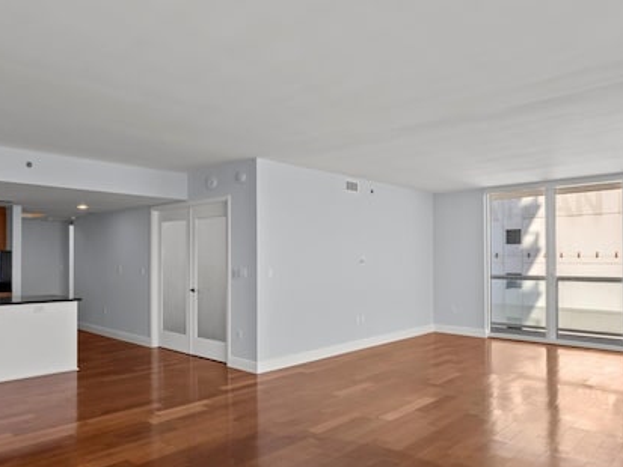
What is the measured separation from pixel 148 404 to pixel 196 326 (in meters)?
2.43

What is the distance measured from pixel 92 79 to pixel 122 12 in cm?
98

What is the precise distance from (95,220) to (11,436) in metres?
5.66

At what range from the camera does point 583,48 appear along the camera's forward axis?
3143mm

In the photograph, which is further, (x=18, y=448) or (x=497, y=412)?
(x=497, y=412)

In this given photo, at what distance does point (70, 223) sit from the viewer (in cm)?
994

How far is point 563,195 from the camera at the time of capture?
343 inches

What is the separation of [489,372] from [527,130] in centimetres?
294

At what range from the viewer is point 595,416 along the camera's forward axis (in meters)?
4.66

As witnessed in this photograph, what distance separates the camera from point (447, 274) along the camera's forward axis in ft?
31.3

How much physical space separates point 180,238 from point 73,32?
4.86 meters

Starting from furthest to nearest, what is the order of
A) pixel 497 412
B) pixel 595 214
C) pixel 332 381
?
pixel 595 214 > pixel 332 381 > pixel 497 412

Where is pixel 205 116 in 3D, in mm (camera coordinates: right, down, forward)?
(-922, -1009, 4213)

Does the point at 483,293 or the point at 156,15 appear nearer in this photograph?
the point at 156,15

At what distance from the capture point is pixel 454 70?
11.1 ft

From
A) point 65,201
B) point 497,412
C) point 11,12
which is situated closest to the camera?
point 11,12

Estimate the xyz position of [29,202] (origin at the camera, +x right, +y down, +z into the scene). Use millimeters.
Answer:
(-4258, -472, 6974)

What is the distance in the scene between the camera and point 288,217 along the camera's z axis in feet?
21.3

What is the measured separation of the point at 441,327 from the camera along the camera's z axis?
957cm

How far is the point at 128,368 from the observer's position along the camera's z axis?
5968 millimetres

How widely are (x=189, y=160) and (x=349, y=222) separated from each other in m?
2.68

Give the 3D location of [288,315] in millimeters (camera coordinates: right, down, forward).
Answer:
(-314, 1072, 6408)
